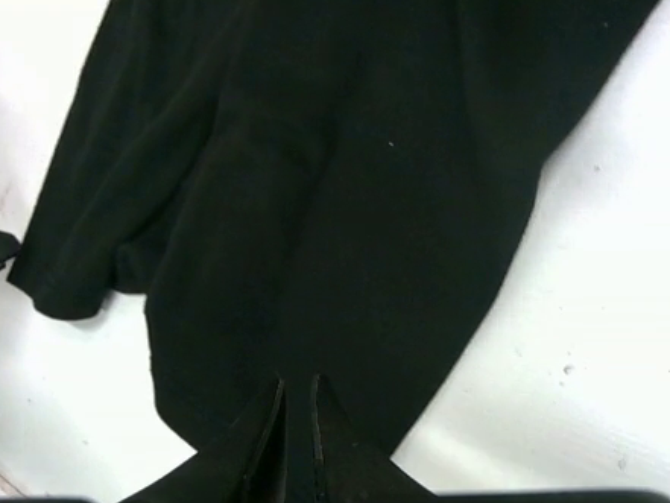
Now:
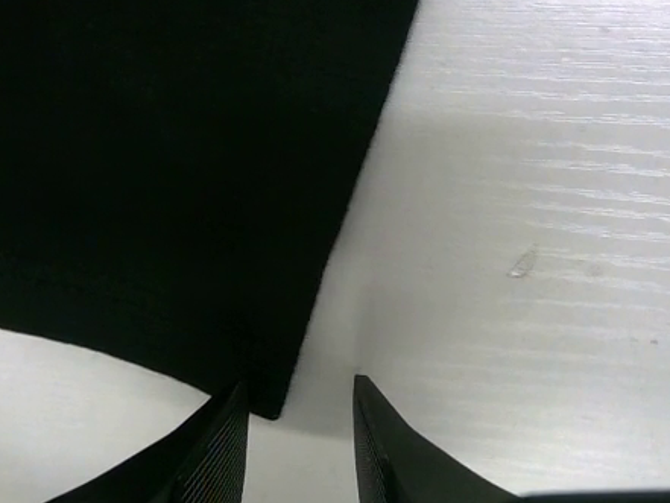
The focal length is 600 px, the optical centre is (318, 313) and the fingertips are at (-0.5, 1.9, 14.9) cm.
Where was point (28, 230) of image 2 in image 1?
[231, 397]
